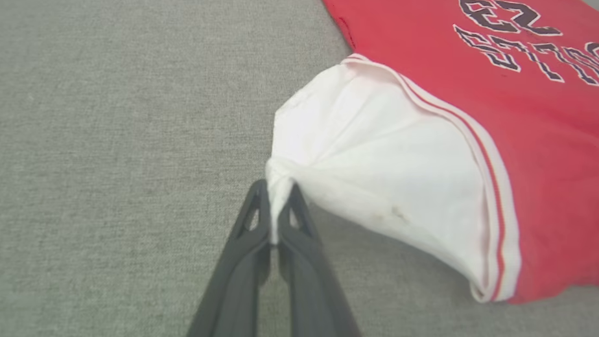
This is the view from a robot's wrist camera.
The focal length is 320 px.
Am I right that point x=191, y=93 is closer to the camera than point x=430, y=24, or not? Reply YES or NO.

YES

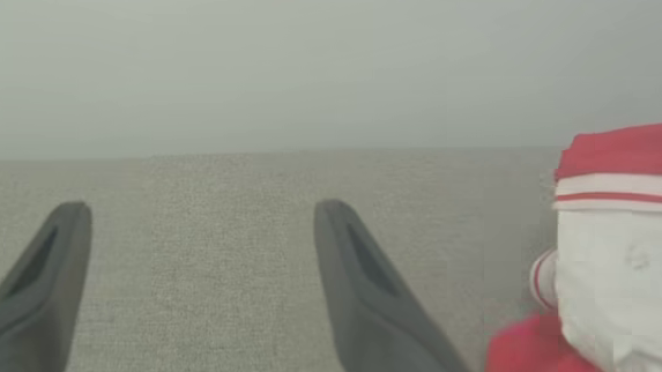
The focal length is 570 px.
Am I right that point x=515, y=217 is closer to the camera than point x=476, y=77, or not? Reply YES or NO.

YES

